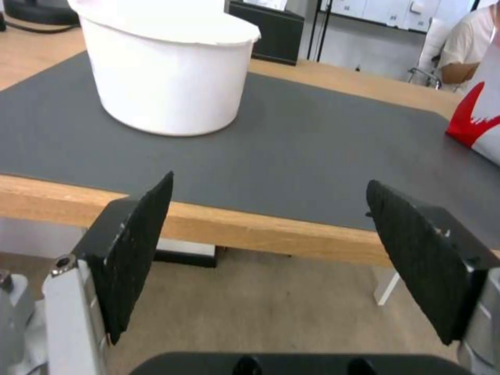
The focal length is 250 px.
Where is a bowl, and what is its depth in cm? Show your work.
Position in the image: (166, 77)
Edge pixels: (91, 68), (248, 68)
Apparent size = 248 - 91 = 157 px
Actual size ≈ 17.9 cm
Distance from the camera = focal length × actual size / apparent size = 250 × 17.9 / 157 = 28.5 cm
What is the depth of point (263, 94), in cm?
48.0
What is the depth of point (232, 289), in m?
1.10
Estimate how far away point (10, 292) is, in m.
0.07
